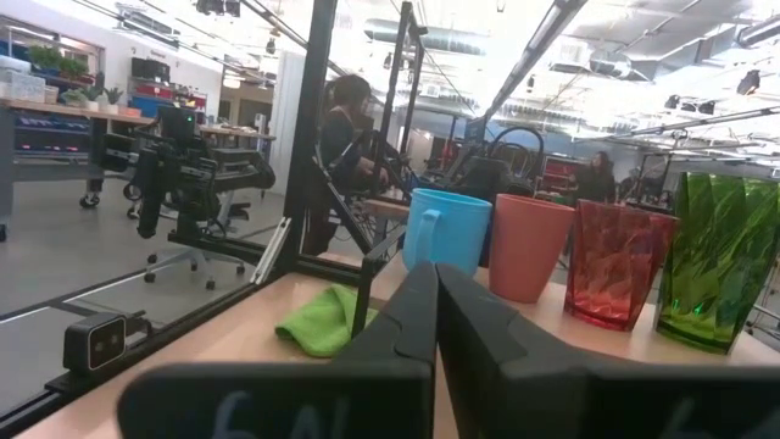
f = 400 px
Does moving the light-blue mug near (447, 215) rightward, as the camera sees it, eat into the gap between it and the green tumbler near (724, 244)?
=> yes
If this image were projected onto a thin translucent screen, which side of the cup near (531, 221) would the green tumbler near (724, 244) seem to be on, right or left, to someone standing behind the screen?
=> left
